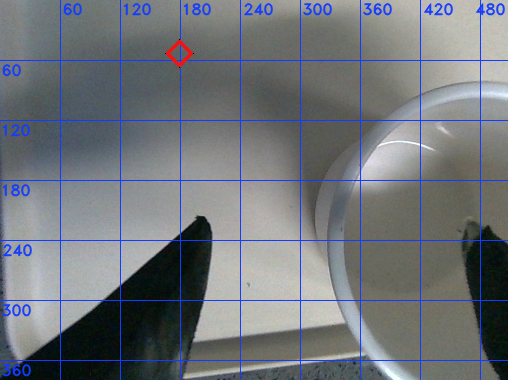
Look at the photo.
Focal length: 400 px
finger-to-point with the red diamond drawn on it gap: 0.13 metres.
